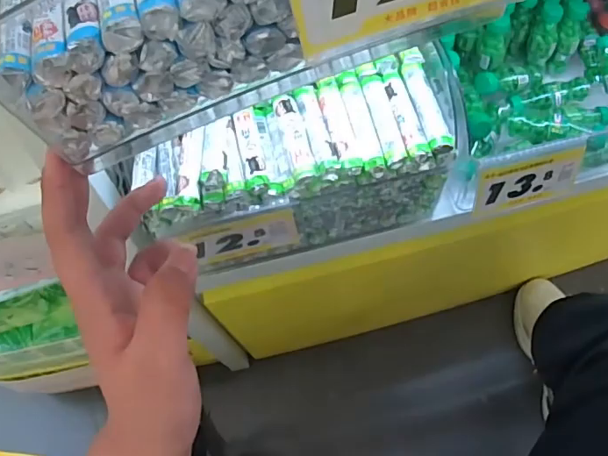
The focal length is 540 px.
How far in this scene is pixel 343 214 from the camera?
437 millimetres

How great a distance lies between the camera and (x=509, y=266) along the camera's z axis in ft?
2.532

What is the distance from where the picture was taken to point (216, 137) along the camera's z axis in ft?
1.251

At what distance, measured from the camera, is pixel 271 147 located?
406mm

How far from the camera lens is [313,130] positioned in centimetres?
38.9

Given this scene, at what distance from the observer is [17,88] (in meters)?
0.181

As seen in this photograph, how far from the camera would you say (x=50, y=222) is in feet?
0.743

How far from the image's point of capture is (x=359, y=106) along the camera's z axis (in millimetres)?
395
